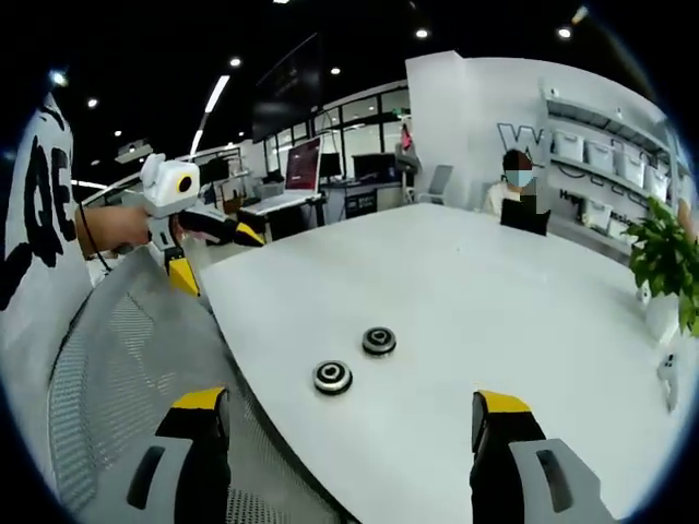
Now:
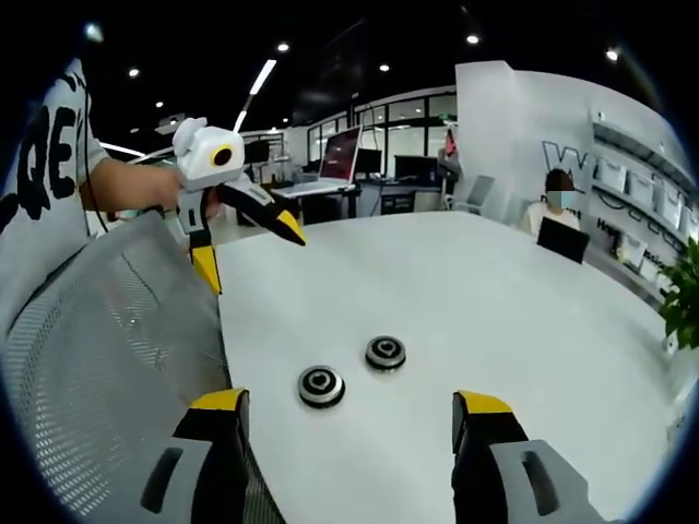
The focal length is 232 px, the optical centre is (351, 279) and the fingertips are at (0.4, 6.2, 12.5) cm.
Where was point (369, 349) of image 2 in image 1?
[365, 340]
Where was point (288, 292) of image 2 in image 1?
[279, 301]
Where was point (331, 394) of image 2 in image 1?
[342, 382]
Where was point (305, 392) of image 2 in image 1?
[319, 383]
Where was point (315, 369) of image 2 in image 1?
[325, 363]
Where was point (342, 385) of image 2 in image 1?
[350, 374]
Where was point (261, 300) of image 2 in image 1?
[257, 312]
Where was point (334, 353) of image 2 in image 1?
[334, 346]
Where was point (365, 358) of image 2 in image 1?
[362, 347]
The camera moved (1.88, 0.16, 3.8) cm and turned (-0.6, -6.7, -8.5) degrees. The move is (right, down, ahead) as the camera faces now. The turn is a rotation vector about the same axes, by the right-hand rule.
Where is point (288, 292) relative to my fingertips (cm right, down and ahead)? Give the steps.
Same point in image 1: (279, 301)
Lens distortion: too large to triangulate
Depth by eye ≈ 36.8 cm
Right of the camera ≈ -10.2 cm
Down from the camera ≈ 2.1 cm
From the fingertips = (right, down, depth) - fingertips = (-10.2, 2.1, 36.8) - (0.4, 6.2, 12.5) = (-10.6, -4.1, 24.3) cm
Between the fingers? no
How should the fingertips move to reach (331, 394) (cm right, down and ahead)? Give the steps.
Same point in image 1: (342, 382)
Lens distortion: small
Without the rotation = (342, 382) rotated by (0.6, 6.7, 8.5) degrees = (354, 379)
Shift in x = 354 - 331 = 23 px
Pixels from centre = 354 - 351 = 3 px
Depth = (focal length × move right - pixels from centre × move ahead) / shift = (232 × 1.88 - 3 × 3.8) / 23 = (436.16 - 11.4) / 23 = 424.76 / 23 = 18.5 cm
Right of the camera ≈ -1.7 cm
Down from the camera ≈ 10.2 cm
From the fingertips = (right, down, depth) - fingertips = (-1.7, 10.2, 18.5) - (0.4, 6.2, 12.5) = (-2.1, 4.0, 6.0) cm
Between the fingers? no
